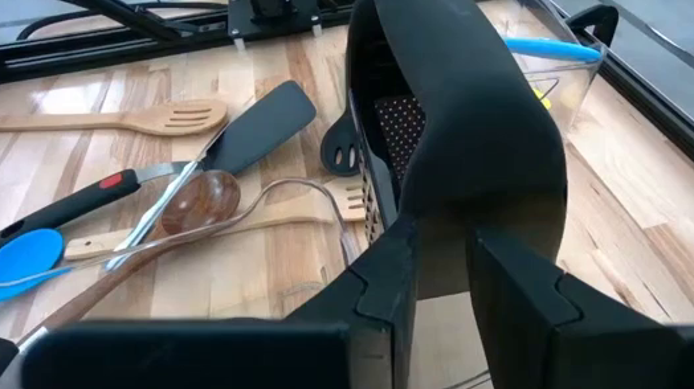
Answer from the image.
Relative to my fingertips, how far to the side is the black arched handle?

0.2 centimetres right.

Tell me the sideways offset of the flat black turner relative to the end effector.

14.8 centimetres left.

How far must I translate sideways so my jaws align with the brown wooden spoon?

17.8 centimetres left.

